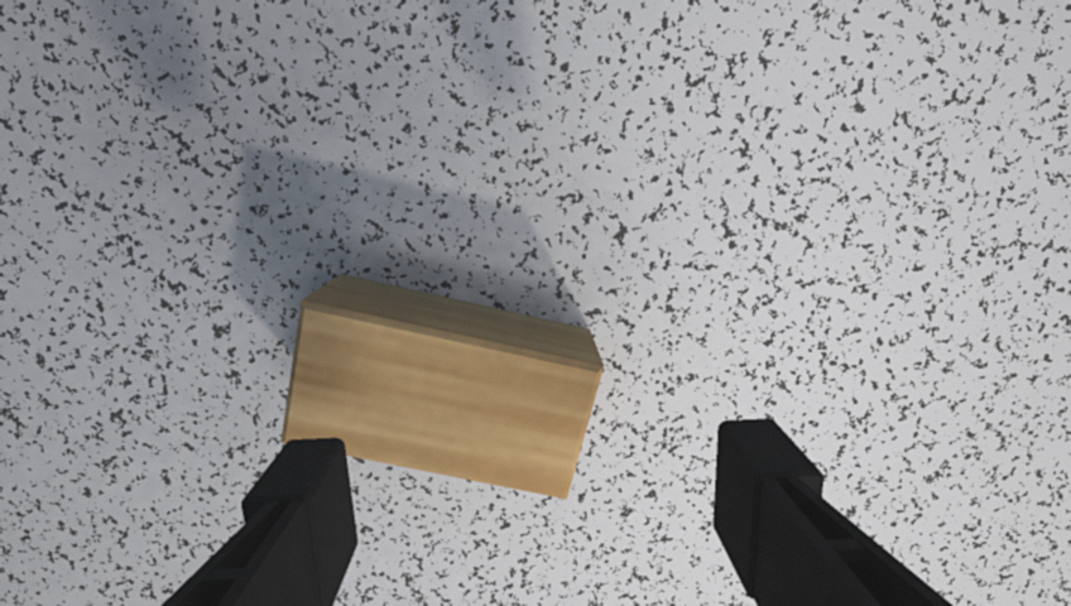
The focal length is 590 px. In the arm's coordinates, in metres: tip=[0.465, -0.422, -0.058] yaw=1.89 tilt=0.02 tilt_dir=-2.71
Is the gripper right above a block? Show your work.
Block: at (442, 385)
Spot straight below the gripper: (531, 396)
Gap right in the picture ≈ -0.018 m
Gap up in the picture ≈ 0.004 m
Picture right, in the arm's axes = (cos(yaw), sin(yaw)) = (cos(1.89), sin(1.89)) = (-0.314, 0.949)
Picture up, in the arm's axes = (-sin(yaw), cos(yaw)) = (-0.949, -0.314)
Move = gap right × picture right + gap up × picture up = -0.018 × (-0.314, 0.949) + 0.004 × (-0.949, -0.314) = (0.002, -0.018) m
New position = tip + move = (0.465, -0.422) + (0.002, -0.018) = (0.467, -0.440) m
Length of the move = √(0.002² + (-0.018)²) = 0.018 m
Lined up (within 0.02 m)? 0.018 < 0.02, so yes
